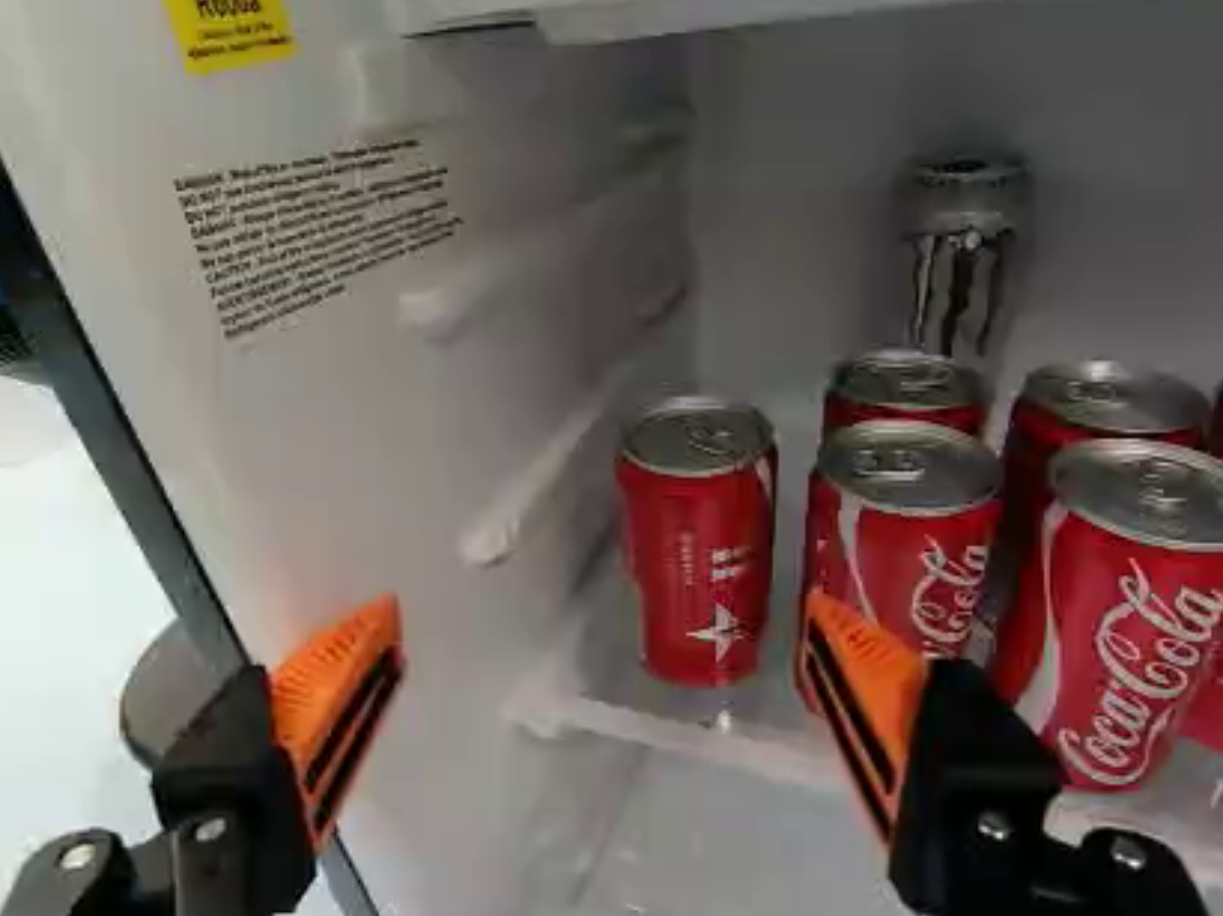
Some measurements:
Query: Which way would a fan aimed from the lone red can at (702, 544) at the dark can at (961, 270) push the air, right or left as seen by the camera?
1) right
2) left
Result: 1
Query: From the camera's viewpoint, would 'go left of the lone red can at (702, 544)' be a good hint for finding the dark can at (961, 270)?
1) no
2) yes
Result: 1
